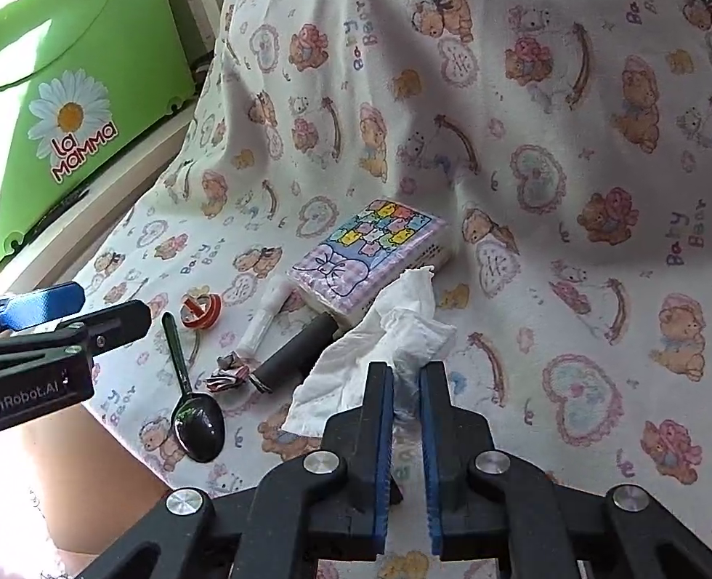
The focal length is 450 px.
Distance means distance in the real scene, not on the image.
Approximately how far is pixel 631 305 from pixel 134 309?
0.782 feet

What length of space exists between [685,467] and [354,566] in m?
0.129

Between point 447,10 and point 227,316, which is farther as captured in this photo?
point 227,316

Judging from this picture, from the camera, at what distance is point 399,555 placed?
0.142 metres

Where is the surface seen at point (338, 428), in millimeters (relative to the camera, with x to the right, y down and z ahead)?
(-4, 31, 95)

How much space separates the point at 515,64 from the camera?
0.184 metres

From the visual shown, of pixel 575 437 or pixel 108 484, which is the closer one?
pixel 575 437

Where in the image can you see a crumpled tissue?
[384,352]

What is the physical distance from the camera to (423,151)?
23.8 cm

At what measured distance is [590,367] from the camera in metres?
0.150

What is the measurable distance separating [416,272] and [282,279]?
103 millimetres

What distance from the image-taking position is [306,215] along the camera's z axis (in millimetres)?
310

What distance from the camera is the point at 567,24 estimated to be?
164 mm

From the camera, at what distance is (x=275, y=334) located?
23.9 cm

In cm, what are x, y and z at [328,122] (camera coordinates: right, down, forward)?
(-2.0, -10.7, 27.4)

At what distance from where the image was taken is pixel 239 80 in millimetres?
313

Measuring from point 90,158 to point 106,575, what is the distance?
0.542 m

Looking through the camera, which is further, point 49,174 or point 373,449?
point 49,174
